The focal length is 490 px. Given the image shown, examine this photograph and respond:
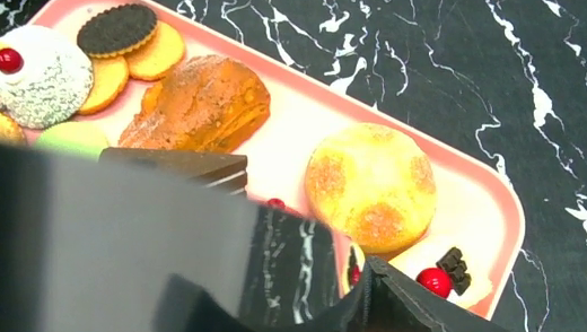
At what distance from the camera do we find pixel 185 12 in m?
0.32

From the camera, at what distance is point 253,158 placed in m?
0.27

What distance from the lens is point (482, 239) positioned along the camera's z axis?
0.26m

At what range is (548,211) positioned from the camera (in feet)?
0.90

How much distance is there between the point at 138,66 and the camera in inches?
11.39

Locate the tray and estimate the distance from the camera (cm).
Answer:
[478, 199], 27.0 cm

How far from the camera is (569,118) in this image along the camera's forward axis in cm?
30.3

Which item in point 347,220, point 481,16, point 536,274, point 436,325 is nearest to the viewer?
point 436,325

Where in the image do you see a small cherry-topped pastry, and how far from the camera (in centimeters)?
(448,273), 22.0 centimeters

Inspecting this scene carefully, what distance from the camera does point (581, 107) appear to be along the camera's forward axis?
1.007 ft

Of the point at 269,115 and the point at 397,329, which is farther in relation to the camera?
the point at 269,115

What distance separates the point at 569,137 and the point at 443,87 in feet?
0.26

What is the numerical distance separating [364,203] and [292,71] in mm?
99

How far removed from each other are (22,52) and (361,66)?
19.3 centimetres

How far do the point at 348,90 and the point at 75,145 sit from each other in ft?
0.53

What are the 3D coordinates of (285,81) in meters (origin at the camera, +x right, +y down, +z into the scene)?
(-0.005, -0.049, 0.296)

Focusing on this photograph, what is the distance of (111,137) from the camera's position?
0.27 meters

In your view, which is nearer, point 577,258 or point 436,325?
point 436,325

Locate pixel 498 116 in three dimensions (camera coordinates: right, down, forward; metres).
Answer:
(0.121, -0.028, 0.300)
